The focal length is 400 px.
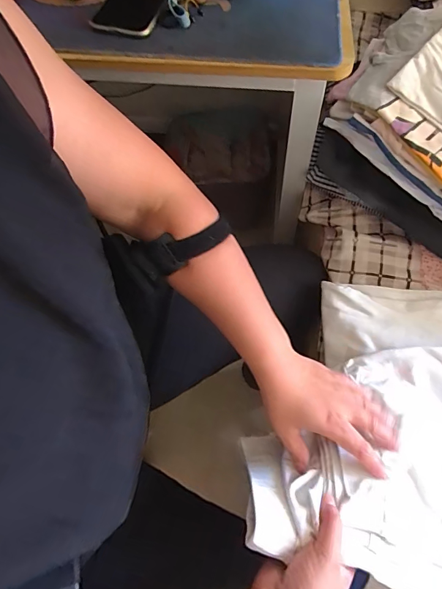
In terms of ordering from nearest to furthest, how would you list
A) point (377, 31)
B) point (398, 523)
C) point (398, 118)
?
point (398, 523) → point (398, 118) → point (377, 31)

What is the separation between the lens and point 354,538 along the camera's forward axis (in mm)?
396

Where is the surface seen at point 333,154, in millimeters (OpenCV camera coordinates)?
(165, -206, 542)

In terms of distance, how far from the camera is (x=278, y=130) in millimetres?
1082

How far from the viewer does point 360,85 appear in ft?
1.569

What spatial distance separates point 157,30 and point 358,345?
465 millimetres

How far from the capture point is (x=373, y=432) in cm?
42.7

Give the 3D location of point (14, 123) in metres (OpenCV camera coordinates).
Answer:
(-0.117, -0.099, 0.222)

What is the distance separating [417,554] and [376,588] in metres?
0.082

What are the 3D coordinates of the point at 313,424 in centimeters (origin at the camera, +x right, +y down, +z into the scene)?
(9.0, 11.8, 40.0)

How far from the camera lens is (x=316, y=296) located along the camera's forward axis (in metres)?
0.566

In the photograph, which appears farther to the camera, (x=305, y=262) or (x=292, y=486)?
(x=305, y=262)

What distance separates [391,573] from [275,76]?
0.508 meters

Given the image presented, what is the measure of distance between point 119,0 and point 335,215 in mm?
531

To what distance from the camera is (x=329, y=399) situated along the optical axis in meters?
0.409

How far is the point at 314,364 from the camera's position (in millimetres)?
435

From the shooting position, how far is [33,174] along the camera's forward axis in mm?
248

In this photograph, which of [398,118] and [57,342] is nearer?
[57,342]

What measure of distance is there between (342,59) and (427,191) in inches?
7.94

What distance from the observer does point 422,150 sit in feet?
1.495

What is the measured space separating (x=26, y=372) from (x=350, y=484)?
31.9cm

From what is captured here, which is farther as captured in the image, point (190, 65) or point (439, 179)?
point (439, 179)

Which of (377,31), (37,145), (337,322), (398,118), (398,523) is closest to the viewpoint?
(37,145)
